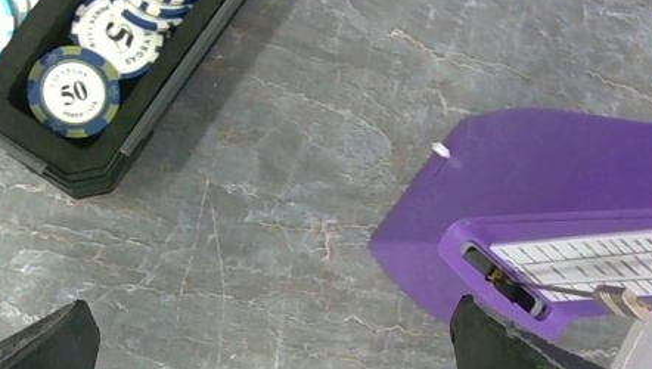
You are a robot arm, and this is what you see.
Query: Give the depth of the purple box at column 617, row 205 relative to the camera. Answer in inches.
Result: 9.1in
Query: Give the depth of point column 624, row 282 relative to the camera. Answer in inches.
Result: 10.1in
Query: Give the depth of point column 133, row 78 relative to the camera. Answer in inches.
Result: 11.4in
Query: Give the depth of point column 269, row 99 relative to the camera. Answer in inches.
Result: 13.7in
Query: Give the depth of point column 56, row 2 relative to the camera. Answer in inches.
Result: 10.6in
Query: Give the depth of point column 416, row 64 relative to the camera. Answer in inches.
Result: 14.8in
